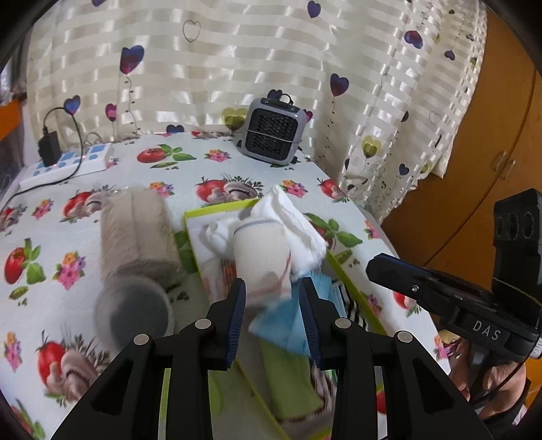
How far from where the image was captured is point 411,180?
70.8 centimetres

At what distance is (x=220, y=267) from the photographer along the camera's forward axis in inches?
7.90

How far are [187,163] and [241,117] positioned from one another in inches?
8.22

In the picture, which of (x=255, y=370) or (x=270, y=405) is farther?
(x=255, y=370)

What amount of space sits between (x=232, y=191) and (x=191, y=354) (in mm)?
305

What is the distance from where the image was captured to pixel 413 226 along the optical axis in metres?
0.823

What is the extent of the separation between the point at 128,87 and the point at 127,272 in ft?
1.354

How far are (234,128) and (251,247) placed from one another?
44.0 cm

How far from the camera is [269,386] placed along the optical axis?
0.139 meters

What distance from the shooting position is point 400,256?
2.981 ft

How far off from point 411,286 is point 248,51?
51.6cm

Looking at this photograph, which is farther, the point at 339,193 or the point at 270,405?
the point at 339,193

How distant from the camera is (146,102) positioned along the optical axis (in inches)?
13.38

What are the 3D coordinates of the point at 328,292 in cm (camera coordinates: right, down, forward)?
(5.3, 5.7, 18.1)

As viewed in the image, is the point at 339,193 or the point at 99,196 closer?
the point at 99,196

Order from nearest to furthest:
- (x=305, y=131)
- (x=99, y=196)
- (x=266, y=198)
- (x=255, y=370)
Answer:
(x=255, y=370), (x=266, y=198), (x=99, y=196), (x=305, y=131)

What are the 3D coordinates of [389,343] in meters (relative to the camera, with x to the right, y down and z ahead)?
(0.047, 0.045, 0.064)

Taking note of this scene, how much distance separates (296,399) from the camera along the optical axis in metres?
0.129

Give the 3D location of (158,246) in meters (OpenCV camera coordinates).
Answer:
(-0.102, 0.015, 0.170)

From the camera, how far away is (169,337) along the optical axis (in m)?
0.070

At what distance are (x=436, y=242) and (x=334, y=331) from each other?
3.222ft

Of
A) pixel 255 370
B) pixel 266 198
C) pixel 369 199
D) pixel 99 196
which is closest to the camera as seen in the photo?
pixel 255 370

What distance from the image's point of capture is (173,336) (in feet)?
0.230
